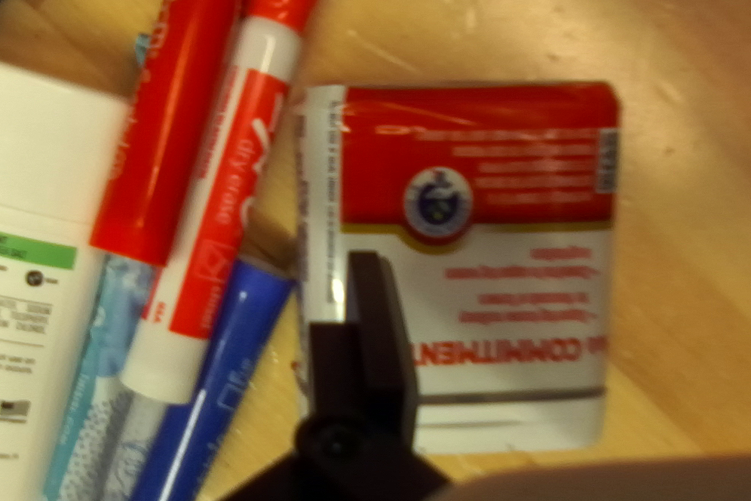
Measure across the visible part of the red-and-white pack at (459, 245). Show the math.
True span: about 8.0 cm
Edges: (459, 87), (459, 452)
Apparent span = 452 - 87 = 365 px
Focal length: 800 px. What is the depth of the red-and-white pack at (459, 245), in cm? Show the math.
Distance = focal length * true span / apparent span = 800 * 8.0 / 365 = 17.5 cm
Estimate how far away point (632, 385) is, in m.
0.227
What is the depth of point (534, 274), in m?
0.174
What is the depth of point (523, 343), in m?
0.177
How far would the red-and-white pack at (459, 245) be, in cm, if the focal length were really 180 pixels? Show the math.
Distance = focal length * true span / apparent span = 180 * 8.0 / 365 = 3.9 cm
